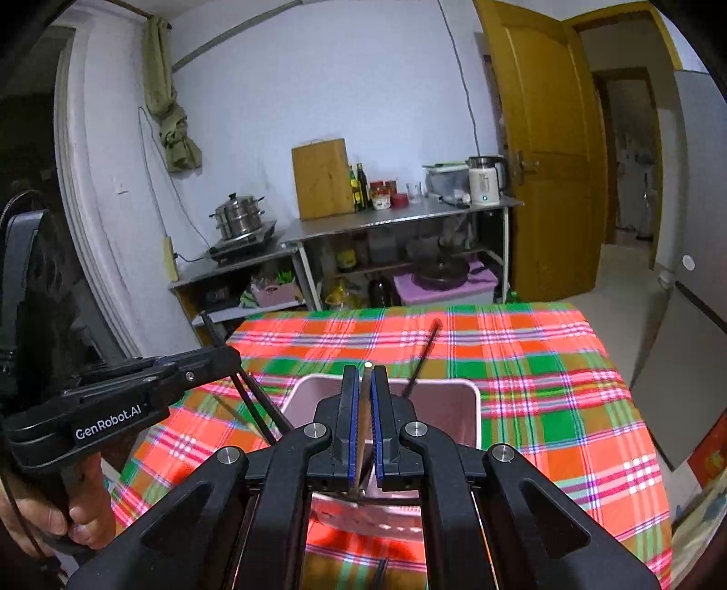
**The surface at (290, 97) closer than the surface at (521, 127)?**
Nope

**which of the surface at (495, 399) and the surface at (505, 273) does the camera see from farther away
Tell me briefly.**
It would be the surface at (505, 273).

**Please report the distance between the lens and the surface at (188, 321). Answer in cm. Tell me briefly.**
135 centimeters.

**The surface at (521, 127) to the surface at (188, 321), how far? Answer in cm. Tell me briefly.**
About 208 centimeters, straight-line.

